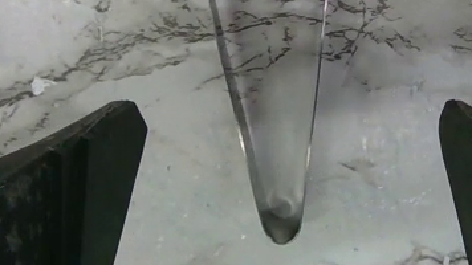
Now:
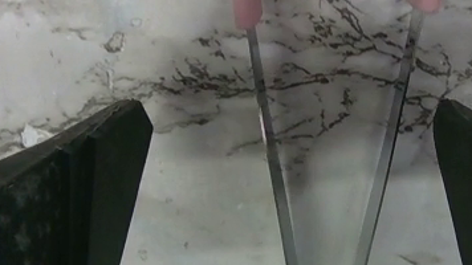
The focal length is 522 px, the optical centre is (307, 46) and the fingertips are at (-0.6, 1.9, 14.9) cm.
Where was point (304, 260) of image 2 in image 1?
[264, 173]
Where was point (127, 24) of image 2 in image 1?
out of view
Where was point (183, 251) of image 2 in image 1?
[167, 173]
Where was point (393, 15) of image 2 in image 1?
out of view
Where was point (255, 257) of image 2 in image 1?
[225, 174]
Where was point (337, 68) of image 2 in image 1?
[278, 12]
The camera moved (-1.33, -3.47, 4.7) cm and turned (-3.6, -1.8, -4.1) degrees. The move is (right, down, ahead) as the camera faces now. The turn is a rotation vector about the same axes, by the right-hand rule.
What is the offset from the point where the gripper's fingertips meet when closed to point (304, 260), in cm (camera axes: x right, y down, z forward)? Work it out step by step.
Same point in image 1: (264, 173)
Lens distortion: small
Without the rotation = (264, 173) rotated by (3.6, 1.8, 4.1) degrees = (273, 136)
Shift in y = 136 - 260 = -124 px
Pixels from centre = 136 - 46 = 90 px
Depth = (focal length * move down - pixels from centre * move ahead) / shift = (522 * (-3.47) - 90 * 4.7) / (-124) = (-1811.34 - 423) / (-124) = -2234.34 / (-124) = 18.0 cm
Right of the camera = (x - centre x) * depth / focal length = (304 - 307) * 18.0 / 522 = -0.1 cm
Down from the camera = (y - centre y) * depth / focal length = (260 - 46) * 18.0 / 522 = 7.4 cm
From the fingertips = (right, down, depth) - fingertips = (-0.1, 7.4, 18.0) - (-0.6, 1.9, 14.9) = (0.5, 5.5, 3.1) cm
Is that point where the fingertips would close? no
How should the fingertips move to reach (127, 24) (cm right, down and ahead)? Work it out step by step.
Same point in image 1: out of view, so can't triangulate
Depth by eye: about 16.3 cm
Right of the camera = (x - centre x) * depth / focal length = (127 - 307) * 16.3 / 522 = -5.6 cm
Down from the camera = (y - centre y) * depth / focal length = (24 - 46) * 16.3 / 522 = -0.7 cm
From the fingertips = (right, down, depth) - fingertips = (-5.6, -0.7, 16.3) - (-0.6, 1.9, 14.9) = (-5.0, -2.6, 1.4) cm
Is that point where the fingertips would close? no
